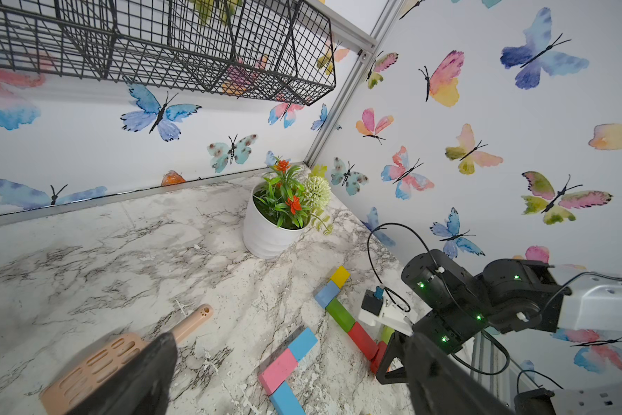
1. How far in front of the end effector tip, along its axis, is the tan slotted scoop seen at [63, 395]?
7.7 centimeters
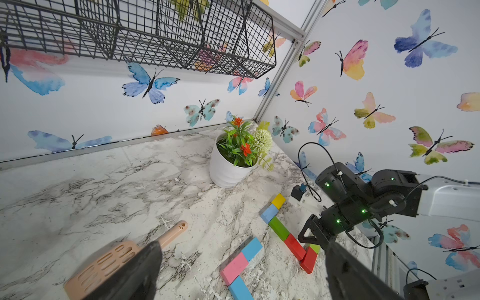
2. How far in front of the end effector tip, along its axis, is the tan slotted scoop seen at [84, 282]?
8.0 centimeters
